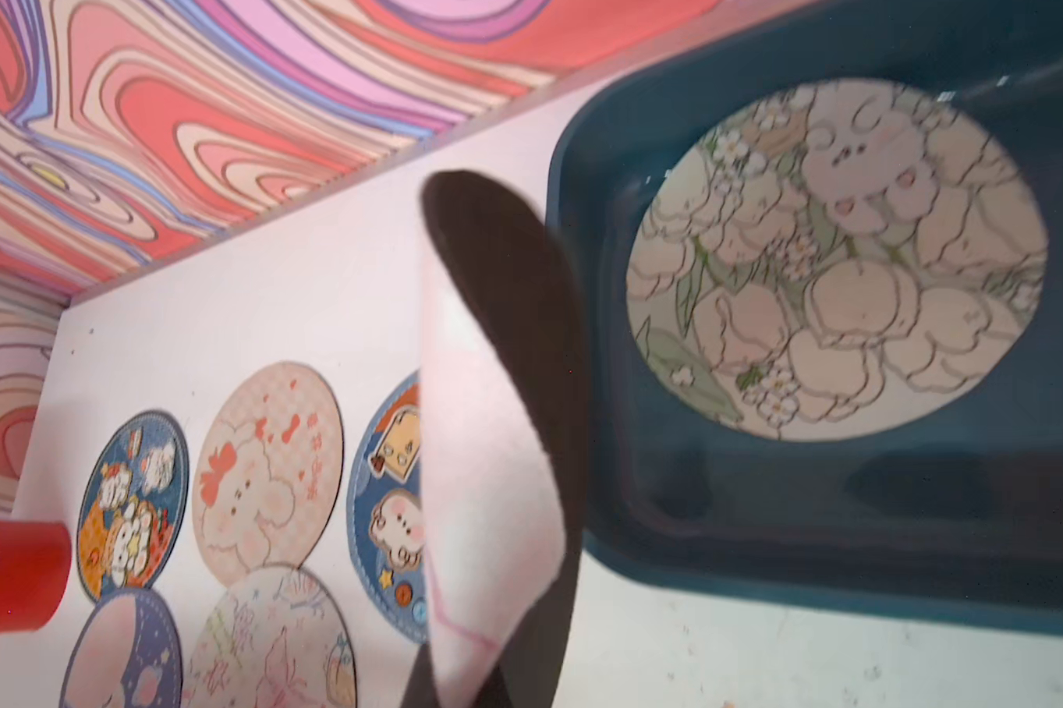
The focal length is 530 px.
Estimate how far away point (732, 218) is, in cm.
30.2
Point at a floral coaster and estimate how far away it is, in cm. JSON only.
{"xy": [839, 254], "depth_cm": 26.9}
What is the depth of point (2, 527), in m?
0.537
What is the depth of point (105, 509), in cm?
54.7
